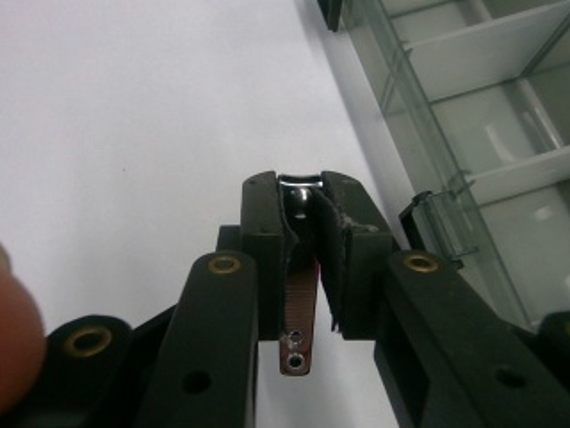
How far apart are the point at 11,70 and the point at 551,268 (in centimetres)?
25.4

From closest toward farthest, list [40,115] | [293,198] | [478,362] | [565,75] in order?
[478,362], [293,198], [565,75], [40,115]

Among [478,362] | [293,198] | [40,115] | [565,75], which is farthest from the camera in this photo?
[40,115]

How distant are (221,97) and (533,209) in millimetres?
136

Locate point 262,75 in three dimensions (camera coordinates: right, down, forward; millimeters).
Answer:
(-10, -63, 177)

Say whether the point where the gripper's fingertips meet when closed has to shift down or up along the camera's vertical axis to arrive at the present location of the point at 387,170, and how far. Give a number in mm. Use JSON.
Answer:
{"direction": "up", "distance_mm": 24}

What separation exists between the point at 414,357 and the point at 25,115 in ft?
0.64

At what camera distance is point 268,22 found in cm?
18.6

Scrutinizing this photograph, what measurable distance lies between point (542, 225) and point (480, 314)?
0.11m

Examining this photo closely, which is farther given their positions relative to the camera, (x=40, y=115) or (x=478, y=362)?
(x=40, y=115)

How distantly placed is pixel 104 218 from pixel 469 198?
0.14m

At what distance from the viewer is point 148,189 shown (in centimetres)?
16.2

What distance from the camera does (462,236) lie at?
0.12m

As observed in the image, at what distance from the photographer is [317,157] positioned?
16.3 centimetres

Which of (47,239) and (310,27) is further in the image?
(310,27)

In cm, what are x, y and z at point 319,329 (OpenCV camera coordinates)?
(1.3, 4.2, 14.2)

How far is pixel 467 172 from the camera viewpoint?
156mm

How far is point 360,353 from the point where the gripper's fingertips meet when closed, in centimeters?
5.6

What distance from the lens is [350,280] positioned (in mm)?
81

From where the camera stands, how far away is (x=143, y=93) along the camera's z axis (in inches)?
6.98

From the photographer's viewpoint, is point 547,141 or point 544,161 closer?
point 544,161

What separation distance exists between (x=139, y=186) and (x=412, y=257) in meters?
0.12

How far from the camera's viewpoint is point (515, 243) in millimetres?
147

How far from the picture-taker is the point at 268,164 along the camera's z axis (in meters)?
0.16

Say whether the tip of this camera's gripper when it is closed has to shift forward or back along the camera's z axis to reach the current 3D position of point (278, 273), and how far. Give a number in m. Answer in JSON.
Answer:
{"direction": "back", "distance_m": 0.031}

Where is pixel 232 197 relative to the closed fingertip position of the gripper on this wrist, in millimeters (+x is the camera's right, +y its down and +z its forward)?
(-26, -13, 47)

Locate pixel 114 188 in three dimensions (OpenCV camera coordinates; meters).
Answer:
(-0.073, -0.011, 0.163)
